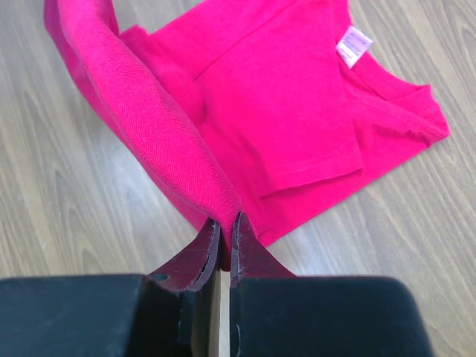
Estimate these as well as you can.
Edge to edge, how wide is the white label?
0.026 meters.
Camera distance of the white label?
0.285 meters.
